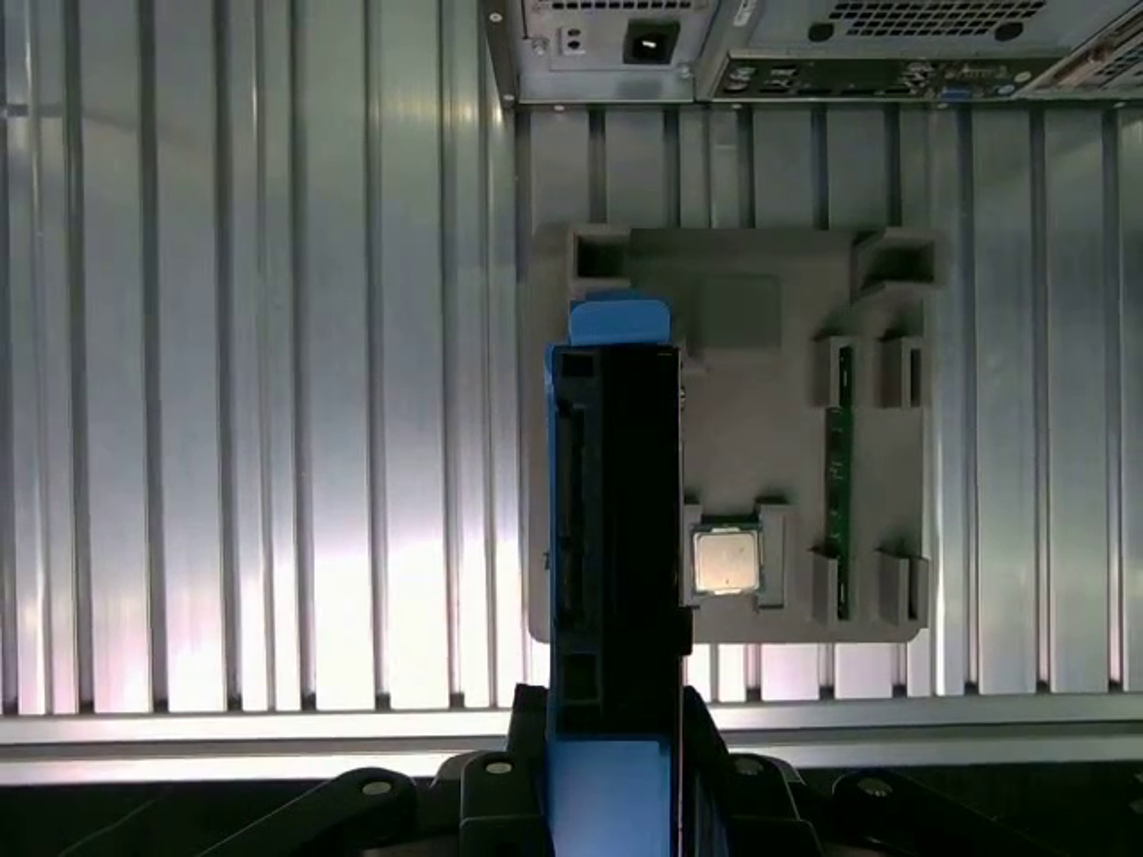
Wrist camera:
gripper aperture needed for the square chip?
approximately 3.3 centimetres
The square chip near x=729, y=561 and the disk near x=618, y=536: distance?
approximately 25.1 centimetres
Estimate the distance between the camera and the memory stick.
approximately 36.4 centimetres
Calculate the distance from the fixture near x=750, y=320 to the memory stick near x=836, y=482.
approximately 9.5 centimetres
Would you say the square chip or the disk is farther from the camera?
the square chip
